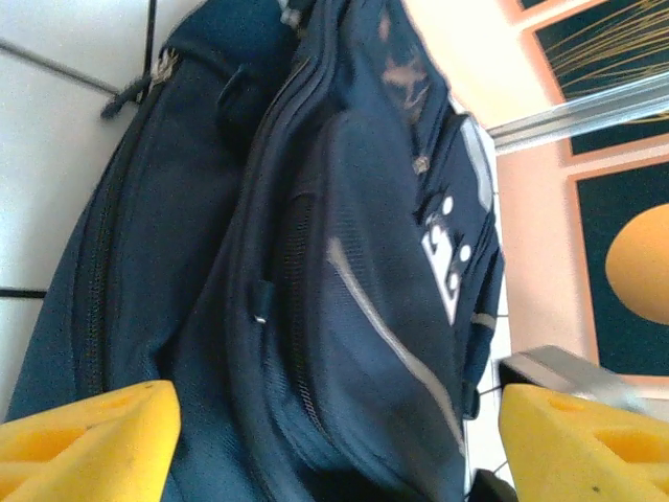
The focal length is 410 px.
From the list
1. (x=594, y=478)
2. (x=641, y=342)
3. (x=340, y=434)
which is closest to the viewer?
(x=594, y=478)

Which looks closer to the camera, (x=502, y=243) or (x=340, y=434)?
(x=340, y=434)

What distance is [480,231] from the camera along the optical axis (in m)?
0.417

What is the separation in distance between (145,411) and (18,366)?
4.65 inches

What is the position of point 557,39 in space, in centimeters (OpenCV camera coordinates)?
(28.3, -26.9, 51.5)

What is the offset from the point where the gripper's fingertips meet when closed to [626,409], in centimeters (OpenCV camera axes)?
(7.6, 0.7, 1.4)

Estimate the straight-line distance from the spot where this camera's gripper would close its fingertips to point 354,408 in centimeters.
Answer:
4.7

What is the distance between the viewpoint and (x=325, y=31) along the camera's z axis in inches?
8.63

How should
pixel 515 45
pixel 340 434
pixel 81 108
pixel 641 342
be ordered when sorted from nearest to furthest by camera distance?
pixel 340 434 → pixel 81 108 → pixel 515 45 → pixel 641 342

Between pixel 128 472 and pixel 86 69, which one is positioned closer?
pixel 128 472

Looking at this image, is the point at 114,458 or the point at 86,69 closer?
the point at 114,458

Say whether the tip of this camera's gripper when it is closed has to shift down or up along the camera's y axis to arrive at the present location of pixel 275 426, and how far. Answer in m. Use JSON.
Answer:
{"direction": "down", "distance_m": 0.021}

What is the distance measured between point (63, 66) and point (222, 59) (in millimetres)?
70

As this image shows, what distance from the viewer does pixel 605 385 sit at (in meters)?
0.118

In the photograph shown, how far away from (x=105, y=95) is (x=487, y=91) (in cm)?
56.7

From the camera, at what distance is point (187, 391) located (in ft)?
0.451

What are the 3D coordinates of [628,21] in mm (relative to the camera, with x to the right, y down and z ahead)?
(355, -278, 491)

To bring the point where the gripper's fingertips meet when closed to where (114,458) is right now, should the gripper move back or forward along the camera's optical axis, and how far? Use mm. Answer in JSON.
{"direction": "back", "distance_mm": 25}

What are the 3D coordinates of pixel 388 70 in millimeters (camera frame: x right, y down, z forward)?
(40, -130, 293)

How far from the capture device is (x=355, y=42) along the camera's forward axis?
247 mm

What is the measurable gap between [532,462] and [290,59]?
0.216 metres

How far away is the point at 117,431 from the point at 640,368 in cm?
72.2

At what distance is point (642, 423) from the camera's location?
7.2 centimetres

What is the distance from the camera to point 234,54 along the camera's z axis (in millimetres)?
207

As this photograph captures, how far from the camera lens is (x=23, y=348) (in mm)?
161

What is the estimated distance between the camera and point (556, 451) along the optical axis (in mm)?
72

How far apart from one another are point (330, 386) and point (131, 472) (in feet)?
0.219
